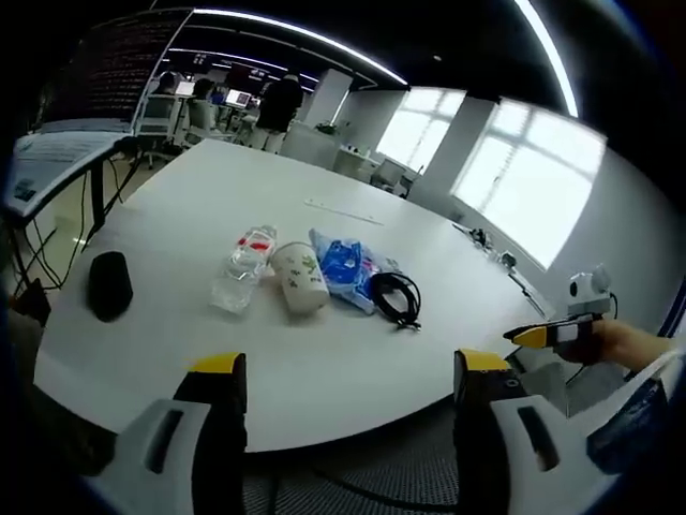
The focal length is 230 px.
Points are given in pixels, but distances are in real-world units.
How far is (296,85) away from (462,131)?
2411 mm

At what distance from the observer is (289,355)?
232 millimetres

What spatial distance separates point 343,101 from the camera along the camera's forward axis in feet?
17.552

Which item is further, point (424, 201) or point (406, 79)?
point (406, 79)

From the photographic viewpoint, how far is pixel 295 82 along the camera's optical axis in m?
2.024

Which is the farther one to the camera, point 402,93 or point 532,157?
point 402,93

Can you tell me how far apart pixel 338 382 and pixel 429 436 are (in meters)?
0.137

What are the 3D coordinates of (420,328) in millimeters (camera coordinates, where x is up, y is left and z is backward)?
(-131, -126, -378)

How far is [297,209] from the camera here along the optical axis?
573 millimetres

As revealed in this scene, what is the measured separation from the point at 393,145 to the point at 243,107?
2.920m

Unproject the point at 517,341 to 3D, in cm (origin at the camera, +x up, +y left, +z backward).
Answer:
(-11.2, -21.6, -21.9)

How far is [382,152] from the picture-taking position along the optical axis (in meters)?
4.411

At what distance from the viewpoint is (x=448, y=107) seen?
118.34 inches

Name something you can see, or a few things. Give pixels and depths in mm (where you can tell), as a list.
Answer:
- coiled black cable (394, 297)
- blue packet (345, 269): 383 mm
- worktop (161, 321): 176 mm
- paper cup (299, 292): 271 mm
- clear plastic bottle (238, 283)

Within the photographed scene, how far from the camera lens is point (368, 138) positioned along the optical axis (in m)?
4.884

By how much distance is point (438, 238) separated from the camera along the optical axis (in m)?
1.013

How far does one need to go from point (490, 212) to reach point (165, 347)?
2994 millimetres

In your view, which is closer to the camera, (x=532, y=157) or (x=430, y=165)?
(x=532, y=157)
